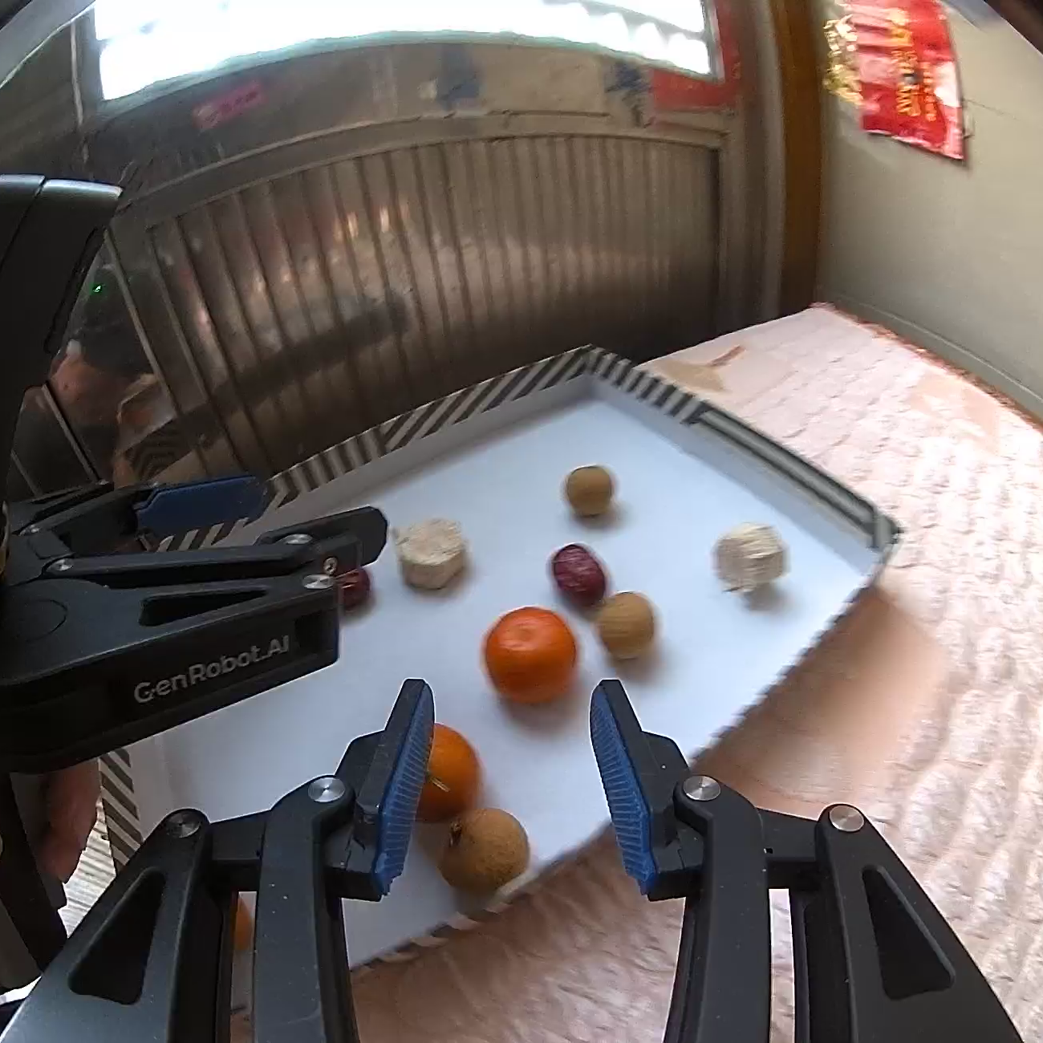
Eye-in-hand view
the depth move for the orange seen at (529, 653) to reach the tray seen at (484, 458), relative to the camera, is farther
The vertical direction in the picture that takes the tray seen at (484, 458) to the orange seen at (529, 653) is down.
